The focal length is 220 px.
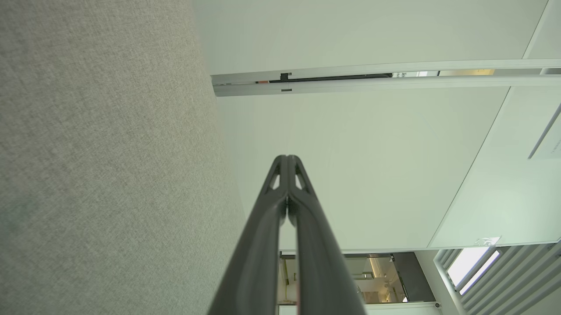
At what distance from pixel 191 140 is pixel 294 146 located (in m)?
0.584

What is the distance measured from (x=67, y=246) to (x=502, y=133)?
118.6 centimetres

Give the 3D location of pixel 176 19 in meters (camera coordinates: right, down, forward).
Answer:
(-0.129, -0.163, 0.263)

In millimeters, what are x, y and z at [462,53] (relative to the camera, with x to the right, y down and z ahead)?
(553, -294, 630)

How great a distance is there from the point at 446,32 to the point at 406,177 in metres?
0.557

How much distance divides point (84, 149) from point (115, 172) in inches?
1.19

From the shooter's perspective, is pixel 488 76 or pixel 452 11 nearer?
pixel 452 11

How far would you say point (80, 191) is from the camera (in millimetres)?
142

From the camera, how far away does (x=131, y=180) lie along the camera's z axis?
18.5cm

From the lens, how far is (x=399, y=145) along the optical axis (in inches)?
32.33

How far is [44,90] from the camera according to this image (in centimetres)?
12.1

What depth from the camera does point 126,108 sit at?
7.14 inches

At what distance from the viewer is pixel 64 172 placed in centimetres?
13.2

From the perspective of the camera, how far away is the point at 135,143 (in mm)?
191

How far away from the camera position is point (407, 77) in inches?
26.96

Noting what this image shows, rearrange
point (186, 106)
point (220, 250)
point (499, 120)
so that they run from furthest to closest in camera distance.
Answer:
point (499, 120)
point (220, 250)
point (186, 106)

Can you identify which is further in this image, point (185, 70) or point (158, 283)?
point (185, 70)

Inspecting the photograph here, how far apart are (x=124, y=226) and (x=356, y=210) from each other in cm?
102.2

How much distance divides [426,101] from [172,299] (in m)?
0.858

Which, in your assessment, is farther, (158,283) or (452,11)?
(452,11)

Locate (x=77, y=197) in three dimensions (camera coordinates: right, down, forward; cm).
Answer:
(-13.8, 3.3, 14.0)

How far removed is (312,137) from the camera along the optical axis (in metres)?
0.815

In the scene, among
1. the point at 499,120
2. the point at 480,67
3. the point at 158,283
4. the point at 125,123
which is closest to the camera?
the point at 125,123
